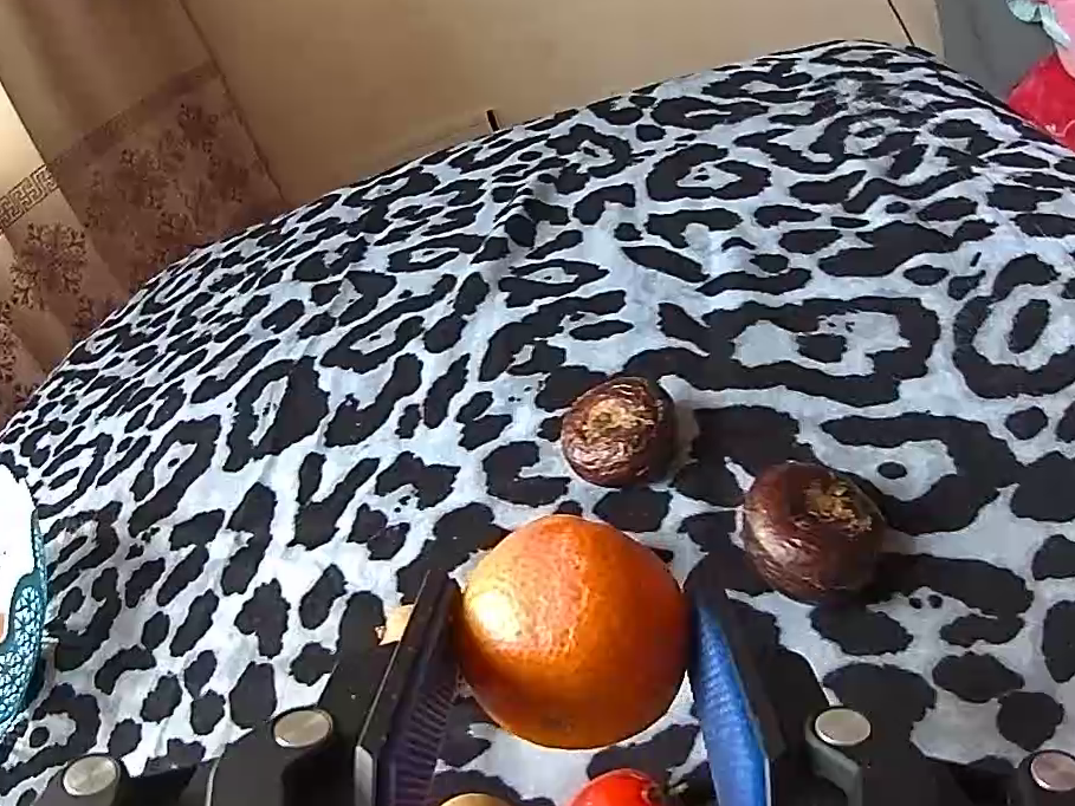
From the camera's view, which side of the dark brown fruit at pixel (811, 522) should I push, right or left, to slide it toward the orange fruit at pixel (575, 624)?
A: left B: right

B

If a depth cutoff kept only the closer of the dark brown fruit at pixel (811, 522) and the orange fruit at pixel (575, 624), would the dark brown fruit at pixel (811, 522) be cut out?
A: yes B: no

A

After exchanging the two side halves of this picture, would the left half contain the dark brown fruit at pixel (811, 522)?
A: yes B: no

A

